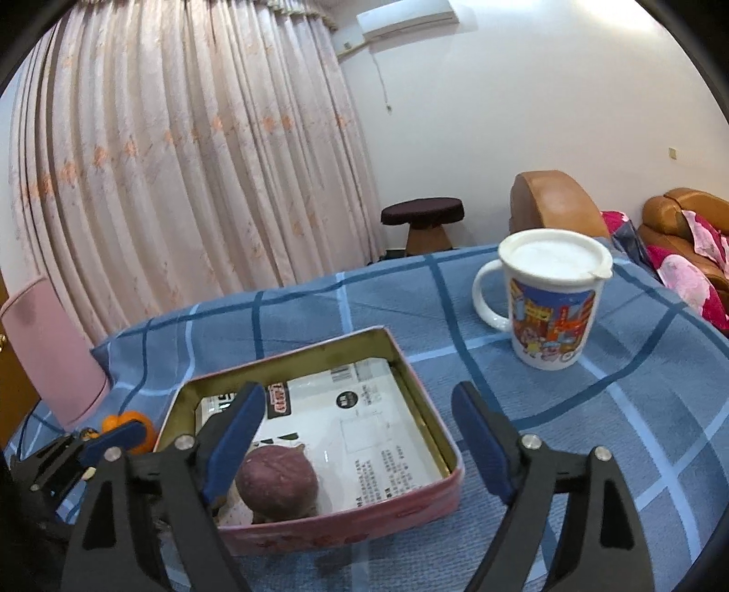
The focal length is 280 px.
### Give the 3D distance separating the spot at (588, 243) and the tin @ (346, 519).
26.1 centimetres

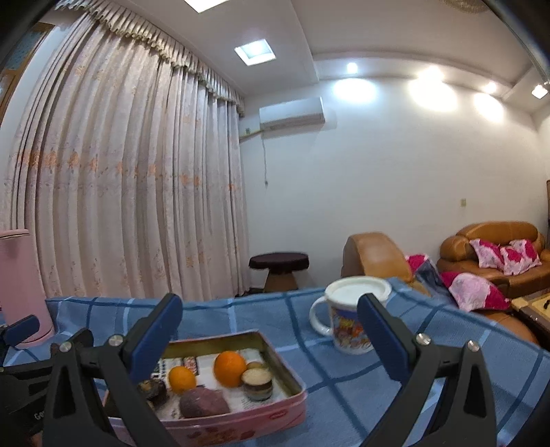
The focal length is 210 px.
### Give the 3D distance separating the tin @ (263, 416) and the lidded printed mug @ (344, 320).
16.9 centimetres

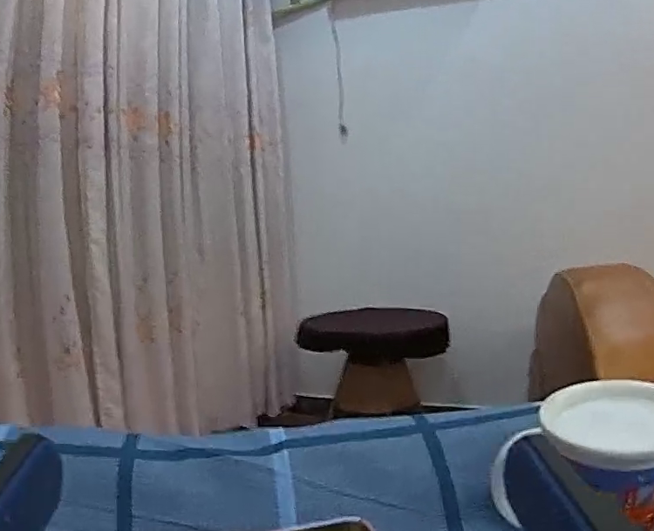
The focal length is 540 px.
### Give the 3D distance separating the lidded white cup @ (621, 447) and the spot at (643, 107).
237.4 centimetres

